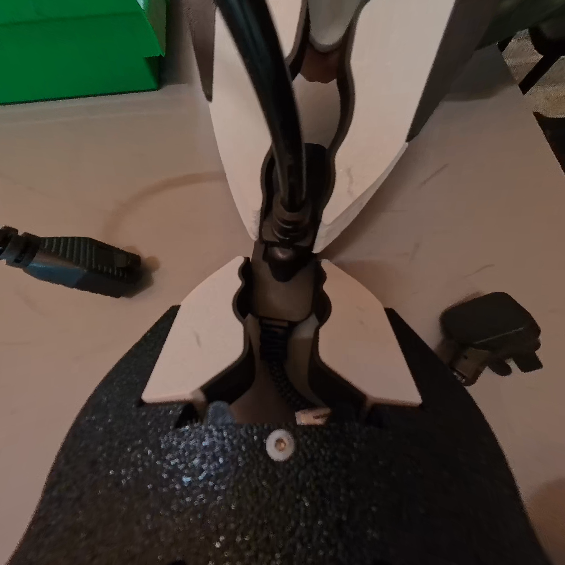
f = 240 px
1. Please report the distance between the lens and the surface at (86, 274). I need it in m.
0.127
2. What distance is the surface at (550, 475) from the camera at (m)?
0.128
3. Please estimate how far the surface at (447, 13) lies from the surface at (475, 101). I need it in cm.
18.0
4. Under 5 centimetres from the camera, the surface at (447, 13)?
no
